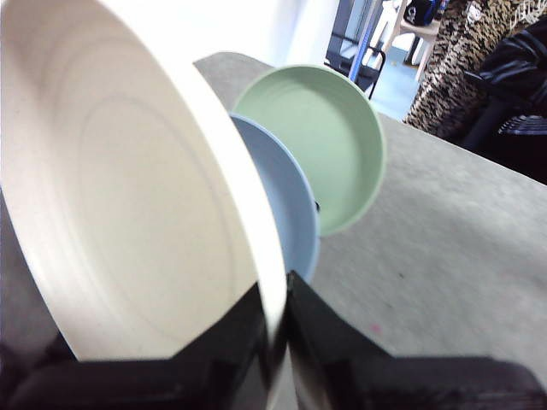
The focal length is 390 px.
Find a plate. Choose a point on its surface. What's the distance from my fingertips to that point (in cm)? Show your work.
Where the fingertips would meet: at (279, 283), depth ~ 13.3 cm
Plate: at (320, 114), depth ~ 45.2 cm
Forward = object depth - fingertip depth = 45.2 - 13.3 = 31.9 cm
Right of the fingertips ~ 4.7 cm
Down from the fingertips ~ -13.2 cm
Distance = sqrt(forward**2 + right**2 + down**2) = sqrt(31.9**2 + 4.7**2 + (-13.2)**2) = 34.8 cm
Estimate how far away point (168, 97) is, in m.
0.136
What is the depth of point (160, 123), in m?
0.145
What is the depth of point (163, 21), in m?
0.680
